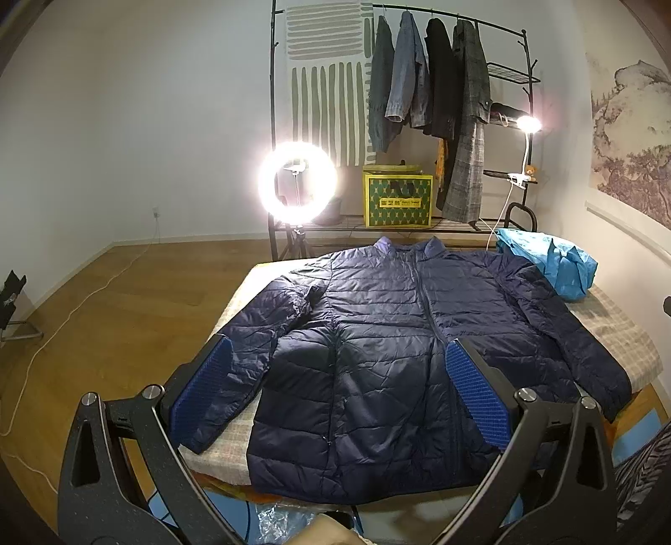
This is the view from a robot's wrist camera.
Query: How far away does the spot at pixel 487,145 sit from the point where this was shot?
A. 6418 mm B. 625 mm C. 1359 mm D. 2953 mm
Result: C
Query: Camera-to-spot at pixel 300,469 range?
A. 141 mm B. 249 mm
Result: B
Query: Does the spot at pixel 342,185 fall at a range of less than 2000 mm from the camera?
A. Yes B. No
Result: A
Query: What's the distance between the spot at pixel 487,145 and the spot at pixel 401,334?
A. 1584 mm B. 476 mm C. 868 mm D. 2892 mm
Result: A
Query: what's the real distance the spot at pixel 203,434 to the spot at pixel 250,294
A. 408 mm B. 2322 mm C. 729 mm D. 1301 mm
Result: A
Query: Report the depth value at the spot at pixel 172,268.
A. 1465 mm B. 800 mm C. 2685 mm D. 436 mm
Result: A
